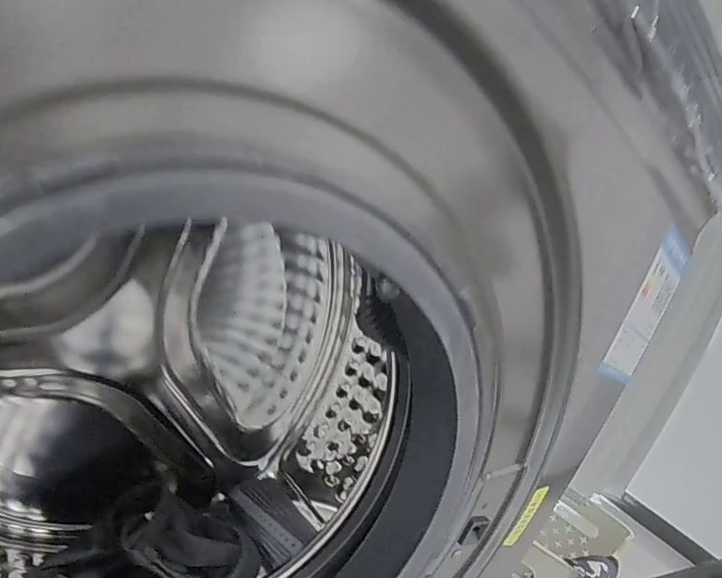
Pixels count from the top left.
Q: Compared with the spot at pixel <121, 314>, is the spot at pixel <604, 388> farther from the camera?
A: No
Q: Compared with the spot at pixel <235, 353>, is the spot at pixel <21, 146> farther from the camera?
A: No
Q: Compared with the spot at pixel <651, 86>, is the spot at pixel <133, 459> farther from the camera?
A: Yes
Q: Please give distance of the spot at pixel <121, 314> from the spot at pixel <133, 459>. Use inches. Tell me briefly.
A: It's about 6.4 inches.
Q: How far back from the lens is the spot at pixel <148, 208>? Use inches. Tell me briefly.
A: The spot at pixel <148, 208> sits about 5.4 inches away.
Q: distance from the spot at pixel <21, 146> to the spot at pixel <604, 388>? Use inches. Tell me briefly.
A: About 13.9 inches apart.
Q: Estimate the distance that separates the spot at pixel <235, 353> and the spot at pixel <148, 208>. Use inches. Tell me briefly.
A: Close to 15.3 inches.
